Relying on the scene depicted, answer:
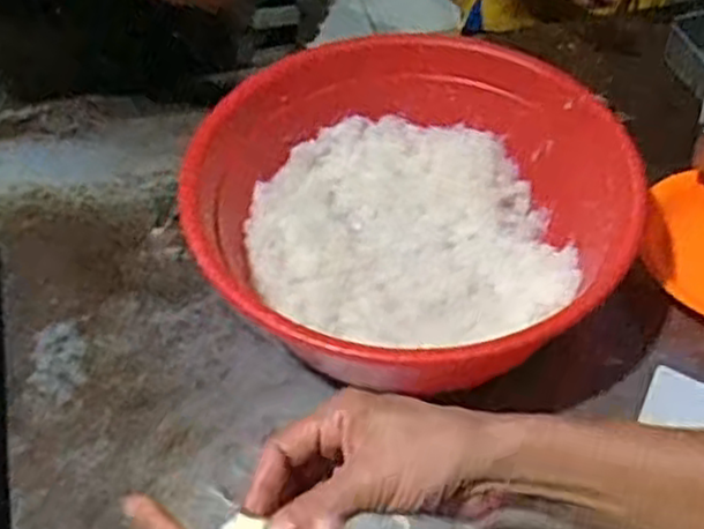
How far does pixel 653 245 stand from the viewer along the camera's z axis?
0.867 m

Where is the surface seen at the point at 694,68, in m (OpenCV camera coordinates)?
(0.478, -0.274, 1.161)

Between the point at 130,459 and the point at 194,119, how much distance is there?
17.99 inches

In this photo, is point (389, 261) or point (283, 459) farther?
point (389, 261)

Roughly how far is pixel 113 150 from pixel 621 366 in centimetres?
65.2

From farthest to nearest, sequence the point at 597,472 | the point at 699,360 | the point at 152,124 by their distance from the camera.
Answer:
the point at 152,124
the point at 699,360
the point at 597,472

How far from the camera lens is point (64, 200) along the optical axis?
0.998 m

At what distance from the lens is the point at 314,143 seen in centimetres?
95.2

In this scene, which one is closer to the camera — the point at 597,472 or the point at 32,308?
the point at 597,472

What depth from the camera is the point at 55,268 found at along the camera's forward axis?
92.7cm

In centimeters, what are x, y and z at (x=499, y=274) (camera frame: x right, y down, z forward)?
(15.4, 1.0, 88.9)

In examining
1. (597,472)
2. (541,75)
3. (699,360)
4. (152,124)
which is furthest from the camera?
(152,124)

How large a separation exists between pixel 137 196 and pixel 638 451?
70.6 cm

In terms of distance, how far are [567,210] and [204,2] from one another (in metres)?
0.429

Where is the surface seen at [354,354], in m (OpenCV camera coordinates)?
(0.003, 0.071, 0.690)

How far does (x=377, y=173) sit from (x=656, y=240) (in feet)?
1.024

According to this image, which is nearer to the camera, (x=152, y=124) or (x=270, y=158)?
(x=270, y=158)

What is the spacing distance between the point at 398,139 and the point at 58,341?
41.2cm

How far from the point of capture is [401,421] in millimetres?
457

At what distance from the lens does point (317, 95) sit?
0.939 metres

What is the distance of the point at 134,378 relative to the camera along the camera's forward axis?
33.29 inches

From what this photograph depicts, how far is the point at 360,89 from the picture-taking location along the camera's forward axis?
0.954m

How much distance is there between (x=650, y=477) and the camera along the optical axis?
17.28 inches
